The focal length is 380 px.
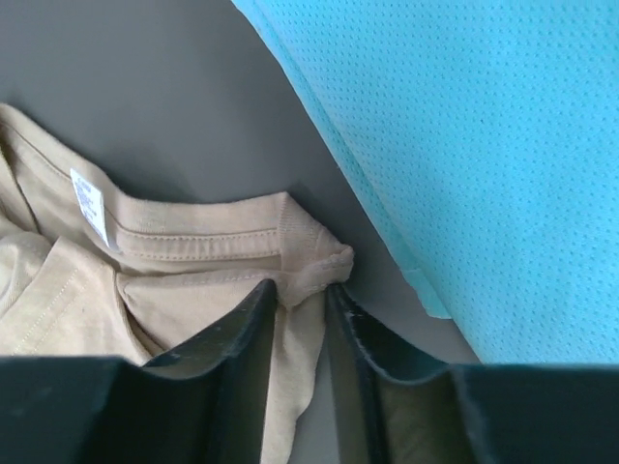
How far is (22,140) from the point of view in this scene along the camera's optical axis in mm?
182

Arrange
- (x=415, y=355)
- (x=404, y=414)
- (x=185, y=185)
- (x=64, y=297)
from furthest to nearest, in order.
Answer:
(x=64, y=297)
(x=185, y=185)
(x=415, y=355)
(x=404, y=414)

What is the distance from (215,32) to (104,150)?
75mm

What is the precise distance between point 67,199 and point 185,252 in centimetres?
7.1

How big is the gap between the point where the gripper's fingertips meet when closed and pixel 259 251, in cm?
2.1

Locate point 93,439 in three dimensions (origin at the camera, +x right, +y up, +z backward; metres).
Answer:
(-0.017, -0.016, -0.030)

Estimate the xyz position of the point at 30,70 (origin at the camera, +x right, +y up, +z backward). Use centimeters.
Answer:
(-13.2, 7.8, -17.7)

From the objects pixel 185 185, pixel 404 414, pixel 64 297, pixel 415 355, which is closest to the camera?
pixel 404 414

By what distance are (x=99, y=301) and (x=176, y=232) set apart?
58 millimetres

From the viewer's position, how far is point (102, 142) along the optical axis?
0.562 feet

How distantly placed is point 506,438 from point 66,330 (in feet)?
0.69

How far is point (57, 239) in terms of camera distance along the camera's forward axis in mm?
173

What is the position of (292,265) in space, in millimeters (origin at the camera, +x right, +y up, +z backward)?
(-6, -11, -143)

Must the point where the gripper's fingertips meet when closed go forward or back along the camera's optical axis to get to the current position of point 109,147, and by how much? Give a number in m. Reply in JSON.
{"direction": "forward", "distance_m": 0.021}

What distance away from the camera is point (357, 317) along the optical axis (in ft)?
0.34

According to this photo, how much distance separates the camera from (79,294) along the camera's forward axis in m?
0.18

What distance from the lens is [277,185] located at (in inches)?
5.80

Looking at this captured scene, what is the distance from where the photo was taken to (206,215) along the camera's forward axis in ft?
0.51

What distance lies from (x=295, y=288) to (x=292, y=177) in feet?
0.14

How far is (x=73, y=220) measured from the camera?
180 millimetres

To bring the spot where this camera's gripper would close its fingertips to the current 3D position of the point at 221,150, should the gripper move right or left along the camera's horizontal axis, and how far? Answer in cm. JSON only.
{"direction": "left", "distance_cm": 3.2}

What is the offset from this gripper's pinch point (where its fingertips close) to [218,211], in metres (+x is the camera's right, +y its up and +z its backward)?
(-0.033, 0.030, -0.005)

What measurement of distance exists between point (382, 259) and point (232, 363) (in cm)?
8.2

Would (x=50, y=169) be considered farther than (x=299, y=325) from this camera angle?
Yes

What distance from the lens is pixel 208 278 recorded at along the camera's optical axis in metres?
0.16

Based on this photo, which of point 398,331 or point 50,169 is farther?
point 50,169

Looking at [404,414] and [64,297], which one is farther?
[64,297]
